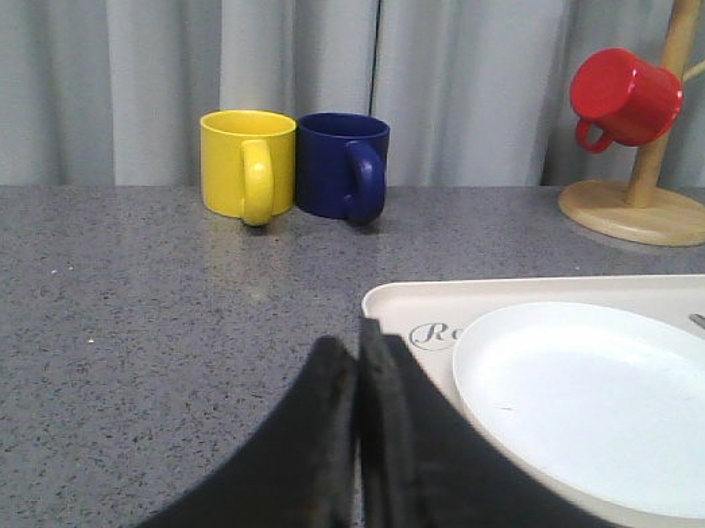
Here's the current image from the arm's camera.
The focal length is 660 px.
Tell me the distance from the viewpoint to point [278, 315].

About 46.2 cm.

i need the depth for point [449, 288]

Approximately 49.7 cm.

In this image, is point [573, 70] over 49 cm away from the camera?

Yes

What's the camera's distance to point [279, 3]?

61.9 cm, roughly.

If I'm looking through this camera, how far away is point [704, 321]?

I'd estimate 48.7 cm.

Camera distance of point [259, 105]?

About 65.3 cm from the camera.

